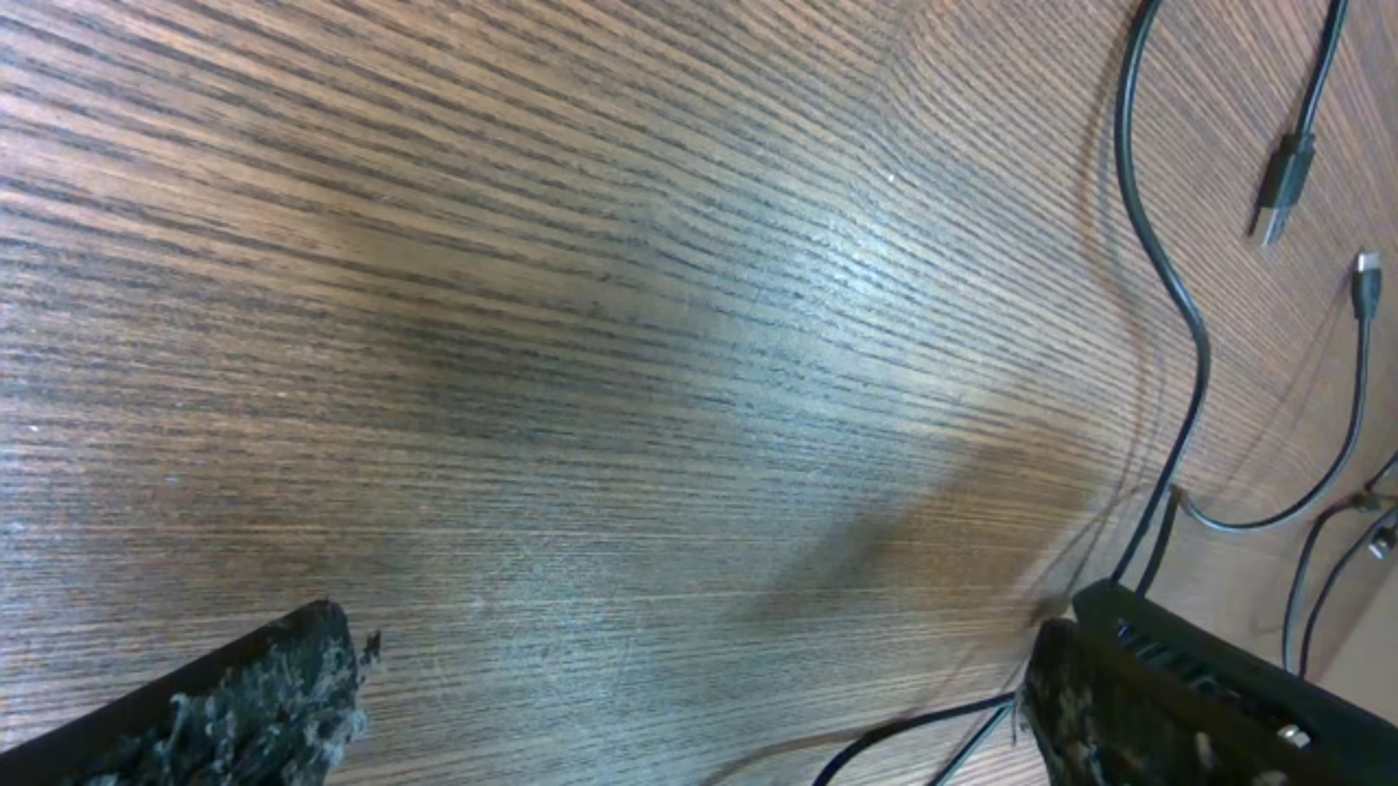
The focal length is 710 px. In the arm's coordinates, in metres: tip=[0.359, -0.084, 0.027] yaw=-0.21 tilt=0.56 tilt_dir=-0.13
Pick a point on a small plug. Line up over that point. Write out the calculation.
Small plug: pixel (1289, 167)
Where the gripper would land: (573, 502)
Error right in the picture ≈ 0.241 m
Error up in the picture ≈ 0.048 m
Picture right, in the arm's axes = (cos(yaw), sin(yaw)) = (cos(-0.21), sin(-0.21)) = (0.978, -0.208)
Picture up, in the arm's axes = (-sin(yaw), cos(yaw)) = (0.208, 0.978)
Move = error right × picture right + error up × picture up = 0.241 × (0.978, -0.208) + 0.048 × (0.208, 0.978) = (0.246, -0.003) m
New position = tip + move = (0.359, -0.084) + (0.246, -0.003) = (0.605, -0.087) m
Length of the move = √(0.246² + (-0.003)²) = 0.246 m
Lined up before moving (within 0.02 m)? 0.246 ≥ 0.02, so no
